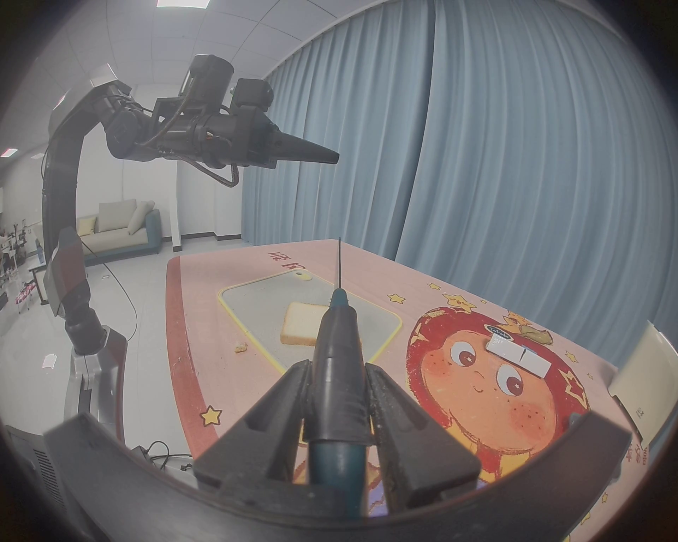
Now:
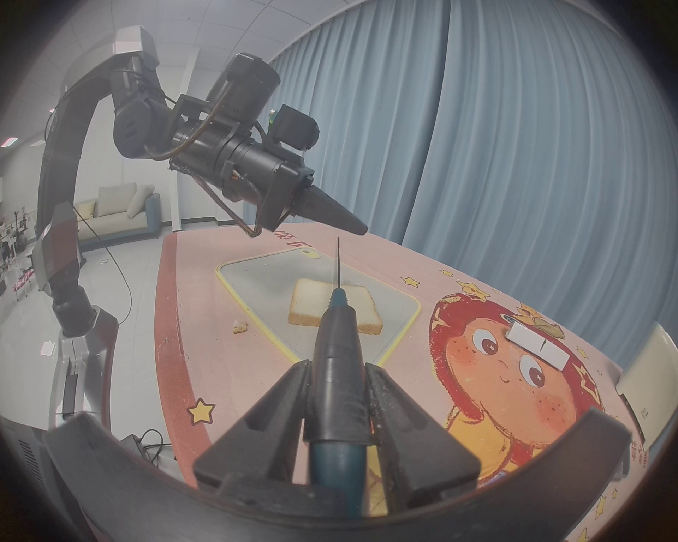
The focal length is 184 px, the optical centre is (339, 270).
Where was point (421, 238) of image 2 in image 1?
[413, 252]
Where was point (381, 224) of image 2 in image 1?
[374, 239]
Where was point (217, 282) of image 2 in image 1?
[219, 307]
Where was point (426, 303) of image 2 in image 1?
[408, 319]
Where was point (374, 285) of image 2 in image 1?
[360, 304]
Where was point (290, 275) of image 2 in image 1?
[284, 298]
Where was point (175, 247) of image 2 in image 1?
[179, 272]
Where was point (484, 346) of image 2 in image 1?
[461, 358]
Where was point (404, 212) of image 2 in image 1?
[397, 225]
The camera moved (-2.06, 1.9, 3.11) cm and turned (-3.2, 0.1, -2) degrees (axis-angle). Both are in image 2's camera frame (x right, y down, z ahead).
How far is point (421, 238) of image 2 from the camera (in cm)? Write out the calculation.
Same point in image 1: (413, 252)
Lens distortion: small
Without the rotation = (413, 252) rotated by (3.2, -0.1, 2) degrees = (414, 244)
Parallax in x = 414 - 421 = -7 px, too small to triangulate
Depth by eye ≈ 97.3 cm
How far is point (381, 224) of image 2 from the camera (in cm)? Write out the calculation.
Same point in image 1: (374, 239)
Lens distortion: small
Without the rotation = (374, 239) rotated by (3.2, -0.1, 2) degrees = (375, 230)
Parallax in x = 375 - 381 = -6 px, too small to triangulate
Depth by eye ≈ 114.8 cm
